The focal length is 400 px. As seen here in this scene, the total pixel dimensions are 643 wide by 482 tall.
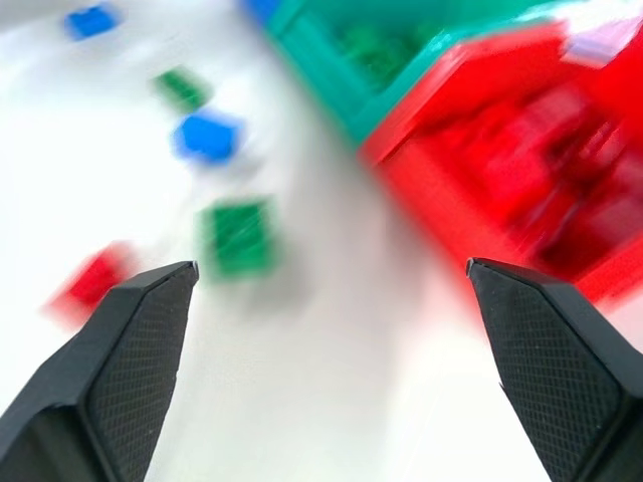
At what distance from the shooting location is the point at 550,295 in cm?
7.4

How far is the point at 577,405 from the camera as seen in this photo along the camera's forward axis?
64mm

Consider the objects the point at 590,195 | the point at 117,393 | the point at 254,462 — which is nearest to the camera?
the point at 117,393

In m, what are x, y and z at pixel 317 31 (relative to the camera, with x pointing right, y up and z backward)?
(0.001, 0.125, -0.237)

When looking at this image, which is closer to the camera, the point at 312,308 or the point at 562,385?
the point at 562,385

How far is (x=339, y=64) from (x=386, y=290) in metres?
0.13

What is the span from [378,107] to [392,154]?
0.081 feet

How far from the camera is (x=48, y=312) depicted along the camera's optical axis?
18.4 cm

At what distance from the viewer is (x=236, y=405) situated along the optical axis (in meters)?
0.17

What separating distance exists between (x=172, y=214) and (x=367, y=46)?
6.22 inches

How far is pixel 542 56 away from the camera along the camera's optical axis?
200 millimetres

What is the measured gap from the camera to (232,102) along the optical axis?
0.27 m

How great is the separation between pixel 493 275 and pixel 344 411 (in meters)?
0.10

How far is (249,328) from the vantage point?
0.18 meters

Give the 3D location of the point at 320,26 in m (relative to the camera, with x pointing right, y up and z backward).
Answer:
(0.003, 0.130, -0.241)

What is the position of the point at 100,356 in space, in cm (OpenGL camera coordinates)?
(-3.3, -1.8, -6.0)

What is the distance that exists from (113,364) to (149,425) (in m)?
0.02

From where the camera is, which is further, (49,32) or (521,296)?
(49,32)

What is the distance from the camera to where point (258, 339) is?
181 millimetres

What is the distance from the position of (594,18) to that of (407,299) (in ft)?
0.59

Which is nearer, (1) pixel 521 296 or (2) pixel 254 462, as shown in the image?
(1) pixel 521 296

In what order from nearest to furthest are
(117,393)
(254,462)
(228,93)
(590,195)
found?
1. (117,393)
2. (254,462)
3. (590,195)
4. (228,93)

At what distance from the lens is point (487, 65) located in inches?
7.22
